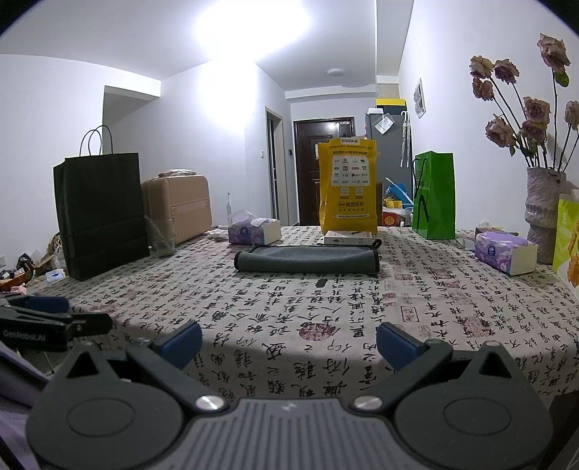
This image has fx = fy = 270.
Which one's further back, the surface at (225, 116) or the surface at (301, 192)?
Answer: the surface at (301, 192)
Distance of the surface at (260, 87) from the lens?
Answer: roughly 3.32 meters
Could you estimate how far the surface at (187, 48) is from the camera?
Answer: roughly 2.33 meters
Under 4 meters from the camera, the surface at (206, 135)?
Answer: yes
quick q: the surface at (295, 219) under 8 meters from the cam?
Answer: yes
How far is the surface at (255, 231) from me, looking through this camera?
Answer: roughly 0.76 meters
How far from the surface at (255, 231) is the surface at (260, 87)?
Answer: roughly 3.55 meters
